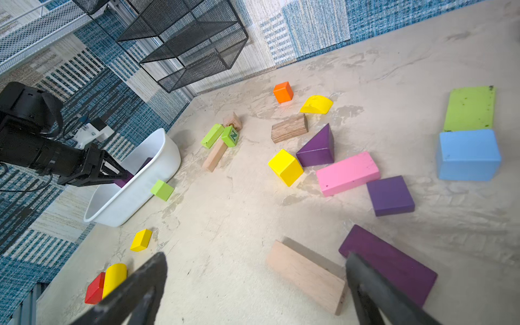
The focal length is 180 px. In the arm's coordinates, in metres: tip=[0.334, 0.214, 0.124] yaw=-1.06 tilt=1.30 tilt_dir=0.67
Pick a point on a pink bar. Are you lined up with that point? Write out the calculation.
Pink bar: at (347, 173)
Spot straight below the gripper: (315, 302)
Gap right in the picture ~ 0.062 m
Gap up in the picture ~ 0.104 m
Picture right, in the arm's axes = (cos(yaw), sin(yaw)) = (cos(-1.06), sin(-1.06)) = (0.489, -0.872)
Picture up, in the arm's axes = (-sin(yaw), cos(yaw)) = (0.872, 0.489)
Move = gap right * picture right + gap up * picture up = 0.062 * (0.489, -0.872) + 0.104 * (0.872, 0.489) = (0.121, -0.003) m
Goal = tip + move = (0.334, 0.214) + (0.121, -0.003) = (0.455, 0.211) m
Length of the move = sqrt(0.121**2 + (-0.003)**2) = 0.121 m
Lined up (within 0.02 m)? 0.121 >= 0.02, so no
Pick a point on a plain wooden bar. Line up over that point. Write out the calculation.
Plain wooden bar: at (306, 277)
Spot straight below the gripper: (315, 302)
Gap right in the picture ~ -0.004 m
Gap up in the picture ~ 0.017 m
Picture right, in the arm's axes = (cos(yaw), sin(yaw)) = (cos(-1.06), sin(-1.06)) = (0.489, -0.872)
Picture up, in the arm's axes = (-sin(yaw), cos(yaw)) = (0.872, 0.489)
Move = gap right * picture right + gap up * picture up = -0.004 * (0.489, -0.872) + 0.017 * (0.872, 0.489) = (0.013, 0.012) m
Goal = tip + move = (0.334, 0.214) + (0.013, 0.012) = (0.347, 0.226) m
Length of the move = sqrt(0.013**2 + 0.012**2) = 0.018 m
Lined up before moving (within 0.02 m)? 0.018 < 0.02, so yes
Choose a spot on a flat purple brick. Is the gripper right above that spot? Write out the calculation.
Flat purple brick: at (394, 259)
Spot straight below the gripper: (315, 302)
Gap right in the picture ~ 0.069 m
Gap up in the picture ~ 0.020 m
Picture right, in the arm's axes = (cos(yaw), sin(yaw)) = (cos(-1.06), sin(-1.06)) = (0.489, -0.872)
Picture up, in the arm's axes = (-sin(yaw), cos(yaw)) = (0.872, 0.489)
Move = gap right * picture right + gap up * picture up = 0.069 * (0.489, -0.872) + 0.020 * (0.872, 0.489) = (0.051, -0.050) m
Goal = tip + move = (0.334, 0.214) + (0.051, -0.050) = (0.385, 0.164) m
Length of the move = sqrt(0.051**2 + (-0.050)**2) = 0.071 m
Lined up (within 0.02 m)? 0.071 >= 0.02, so no
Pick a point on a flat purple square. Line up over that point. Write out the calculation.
Flat purple square: at (390, 195)
Spot straight below the gripper: (315, 302)
Gap right in the picture ~ 0.088 m
Gap up in the picture ~ 0.067 m
Picture right, in the arm's axes = (cos(yaw), sin(yaw)) = (cos(-1.06), sin(-1.06)) = (0.489, -0.872)
Picture up, in the arm's axes = (-sin(yaw), cos(yaw)) = (0.872, 0.489)
Move = gap right * picture right + gap up * picture up = 0.088 * (0.489, -0.872) + 0.067 * (0.872, 0.489) = (0.101, -0.044) m
Goal = tip + move = (0.334, 0.214) + (0.101, -0.044) = (0.435, 0.170) m
Length of the move = sqrt(0.101**2 + (-0.044)**2) = 0.110 m
Lined up before moving (within 0.02 m)? 0.110 >= 0.02, so no
